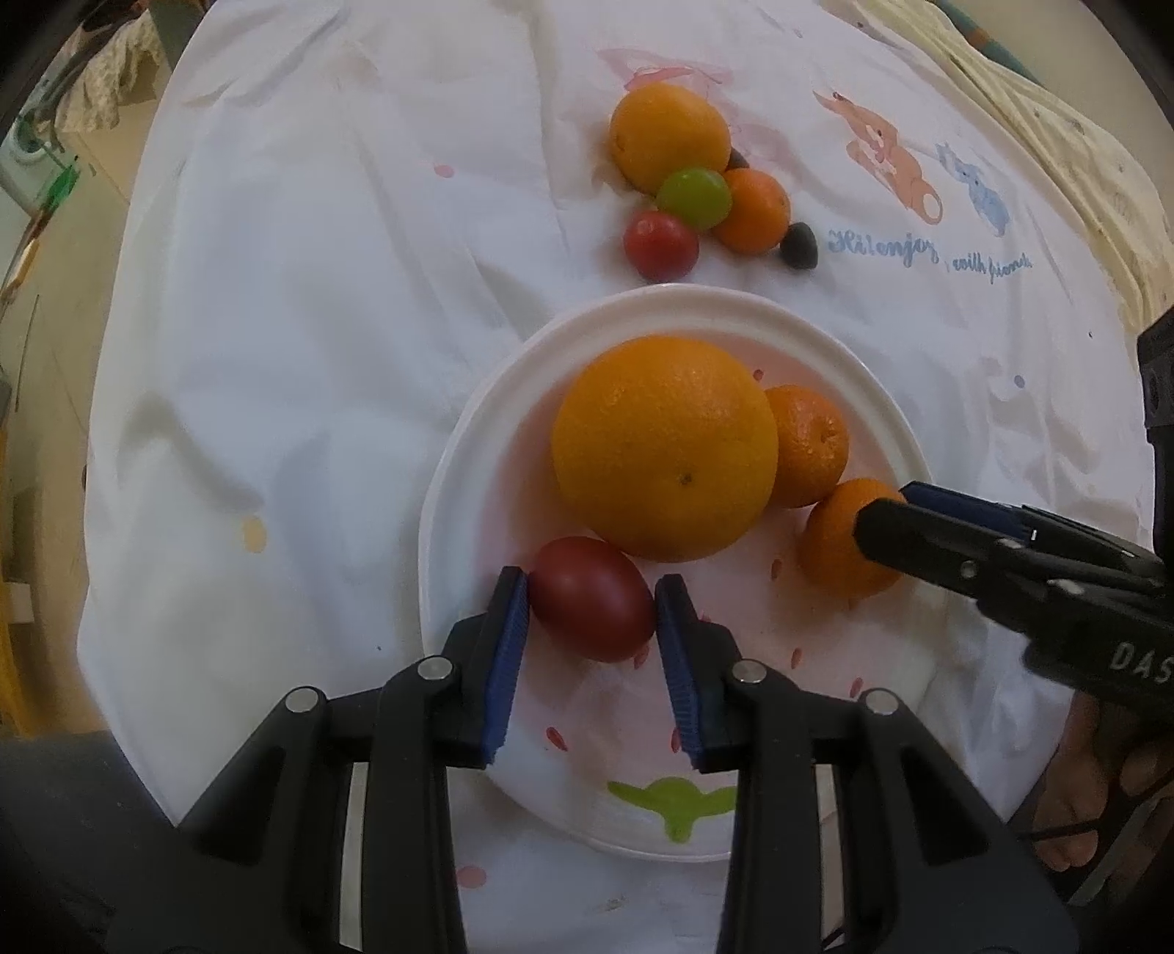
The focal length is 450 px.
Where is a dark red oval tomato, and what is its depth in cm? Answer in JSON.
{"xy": [591, 594], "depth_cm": 10.6}
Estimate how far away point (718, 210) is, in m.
0.161
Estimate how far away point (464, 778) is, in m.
0.107
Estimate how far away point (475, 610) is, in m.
0.119
